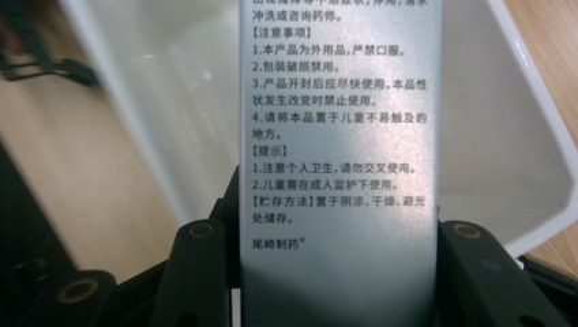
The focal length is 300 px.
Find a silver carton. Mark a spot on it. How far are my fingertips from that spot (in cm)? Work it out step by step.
Where the fingertips would meet: pixel (311, 180), depth ≈ 11.2 cm
Silver carton: pixel (337, 164), depth ≈ 6.4 cm
Ahead = object depth - fingertip depth = 6.4 - 11.2 = -4.8 cm
Right of the fingertips ≈ 0.2 cm
Down from the fingertips ≈ -0.6 cm
Straight-line distance = sqrt(ahead^2 + right^2 + down^2) = sqrt((-4.8)^2 + 0.2^2 + (-0.6)^2) = 4.8 cm
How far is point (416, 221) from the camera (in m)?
0.07
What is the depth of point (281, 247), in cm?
6.5
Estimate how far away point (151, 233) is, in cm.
25.9
